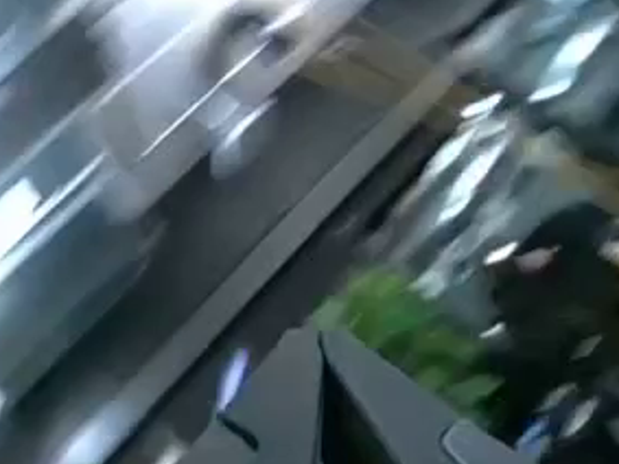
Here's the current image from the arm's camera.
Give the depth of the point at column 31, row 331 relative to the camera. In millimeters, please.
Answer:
approximately 3772 mm
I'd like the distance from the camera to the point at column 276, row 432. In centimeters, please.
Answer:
approximately 7.0 cm
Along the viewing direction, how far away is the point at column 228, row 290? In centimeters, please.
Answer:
approximately 404.9 cm
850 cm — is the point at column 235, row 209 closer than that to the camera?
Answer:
yes
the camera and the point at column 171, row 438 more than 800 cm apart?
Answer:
no
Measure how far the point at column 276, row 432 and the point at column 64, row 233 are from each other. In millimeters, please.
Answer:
approximately 3833 mm
